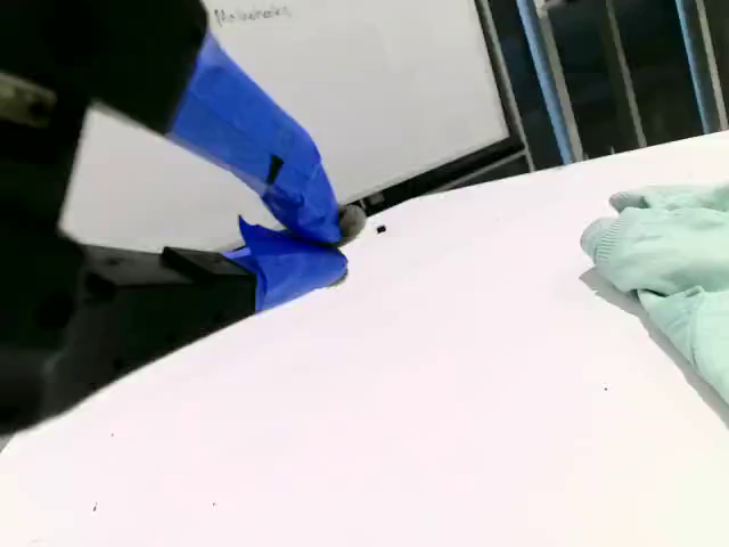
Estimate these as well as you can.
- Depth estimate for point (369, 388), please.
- 10 inches
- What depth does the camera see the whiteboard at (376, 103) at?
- 35 inches
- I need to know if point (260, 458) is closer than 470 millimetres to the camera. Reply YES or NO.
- YES
